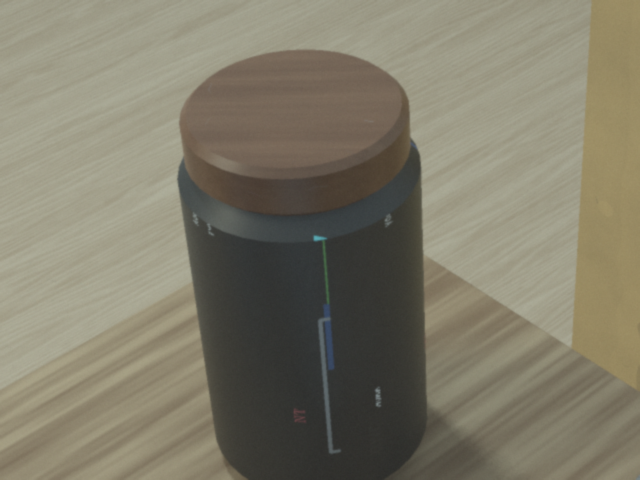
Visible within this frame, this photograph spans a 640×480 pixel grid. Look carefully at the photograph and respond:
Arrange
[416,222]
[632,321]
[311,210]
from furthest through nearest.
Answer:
[632,321] → [416,222] → [311,210]

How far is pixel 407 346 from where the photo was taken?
0.419 meters

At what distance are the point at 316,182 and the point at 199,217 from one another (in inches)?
1.45

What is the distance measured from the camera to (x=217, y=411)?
17.29 inches

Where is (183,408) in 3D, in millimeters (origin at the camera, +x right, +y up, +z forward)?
(-44, -54, 477)

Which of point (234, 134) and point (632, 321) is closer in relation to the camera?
point (234, 134)

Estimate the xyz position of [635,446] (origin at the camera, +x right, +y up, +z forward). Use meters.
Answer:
(0.096, -0.063, 0.452)

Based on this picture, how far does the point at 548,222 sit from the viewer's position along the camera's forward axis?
2032mm

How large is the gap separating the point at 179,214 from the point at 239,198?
1732mm

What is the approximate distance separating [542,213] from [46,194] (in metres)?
0.716

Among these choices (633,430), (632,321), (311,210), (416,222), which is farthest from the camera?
(632,321)

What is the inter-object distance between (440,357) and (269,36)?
2028mm

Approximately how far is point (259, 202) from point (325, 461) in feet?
0.301

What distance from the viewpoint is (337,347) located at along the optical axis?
1.315 ft

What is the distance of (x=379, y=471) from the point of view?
43.7 centimetres

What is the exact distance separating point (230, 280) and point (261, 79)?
5.6 centimetres

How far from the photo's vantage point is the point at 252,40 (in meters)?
2.470

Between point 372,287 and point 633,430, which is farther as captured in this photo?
point 633,430

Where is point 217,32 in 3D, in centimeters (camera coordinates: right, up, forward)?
(-17.3, 35.1, 249.8)

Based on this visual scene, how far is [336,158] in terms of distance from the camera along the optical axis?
0.370m

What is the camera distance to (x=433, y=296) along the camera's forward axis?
1.685 ft

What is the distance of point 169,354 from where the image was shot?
498mm

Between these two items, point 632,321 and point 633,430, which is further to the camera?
point 632,321
